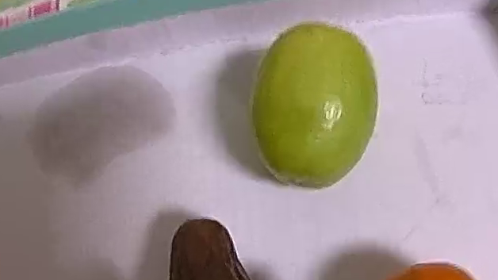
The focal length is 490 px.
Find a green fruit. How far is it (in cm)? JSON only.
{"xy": [316, 77], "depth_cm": 12.9}
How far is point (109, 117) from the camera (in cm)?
17.8
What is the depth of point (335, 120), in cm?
12.9
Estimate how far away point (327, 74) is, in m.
0.129
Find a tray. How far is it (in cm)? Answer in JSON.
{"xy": [69, 152], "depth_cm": 17.4}
